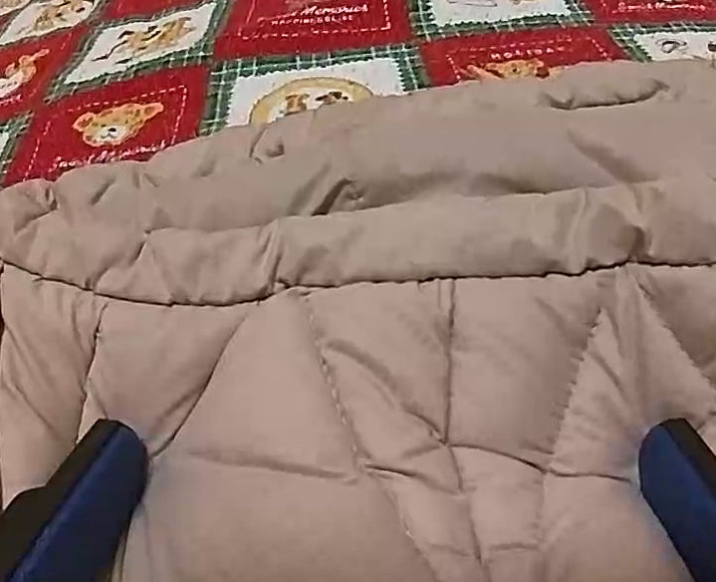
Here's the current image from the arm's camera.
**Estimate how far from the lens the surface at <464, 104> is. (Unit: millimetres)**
125 mm

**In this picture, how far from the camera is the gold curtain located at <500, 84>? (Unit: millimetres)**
Gold curtain not found

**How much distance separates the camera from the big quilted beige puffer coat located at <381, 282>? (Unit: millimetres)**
110 mm

